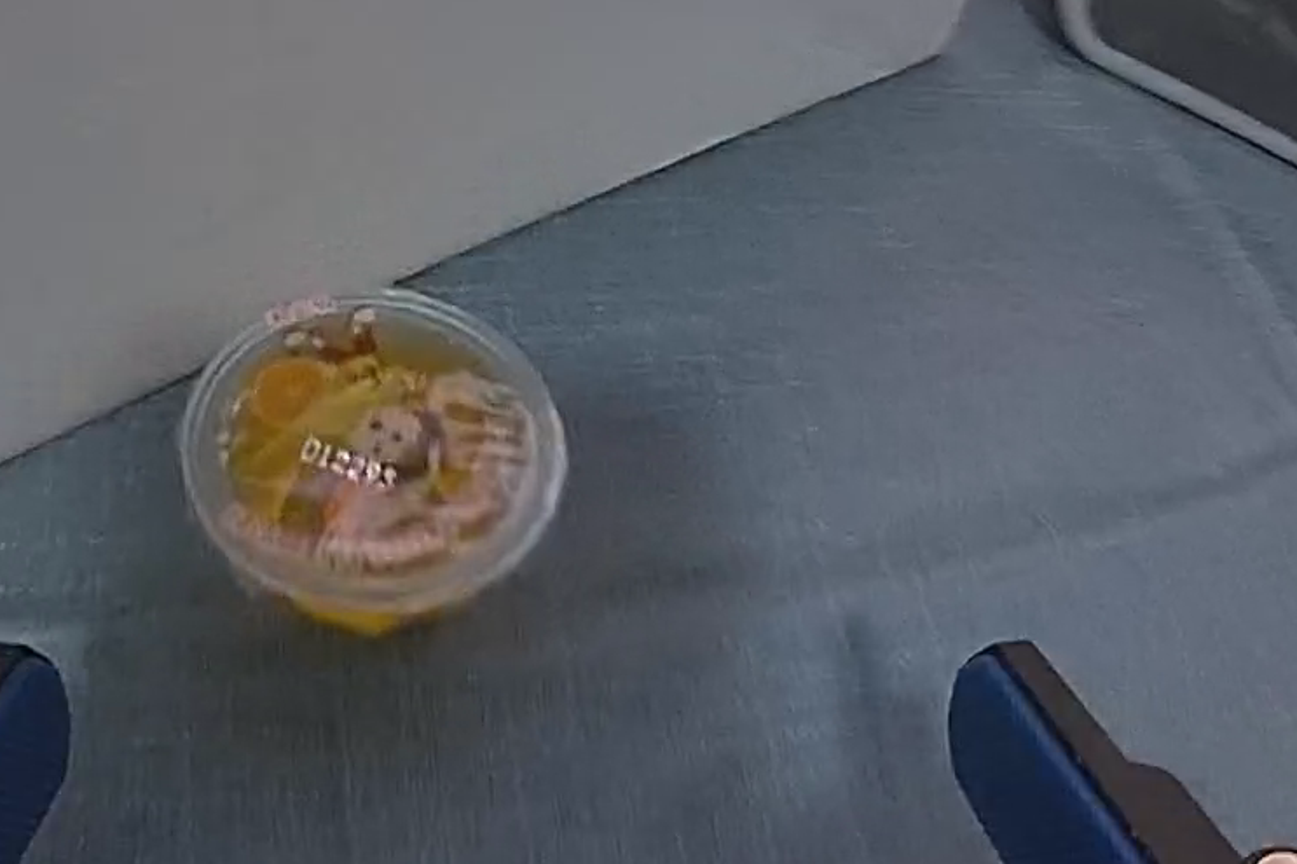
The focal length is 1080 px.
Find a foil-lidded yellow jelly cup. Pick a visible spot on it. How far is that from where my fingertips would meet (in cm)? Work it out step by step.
Where the fingertips would meet: at (517, 620), depth ≈ 13.1 cm
Foil-lidded yellow jelly cup: at (376, 452), depth ≈ 13.0 cm
Ahead = object depth − fingertip depth = 13.0 − 13.1 = -0.1 cm
Right of the fingertips ≈ -1.7 cm
Down from the fingertips ≈ -2.1 cm
Total distance = √(ahead² + right² + down²) = √((-0.1)² + (-1.7)² + (-2.1)²) = 2.7 cm
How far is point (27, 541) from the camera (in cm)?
14.7
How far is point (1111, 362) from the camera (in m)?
0.190
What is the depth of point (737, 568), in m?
0.157
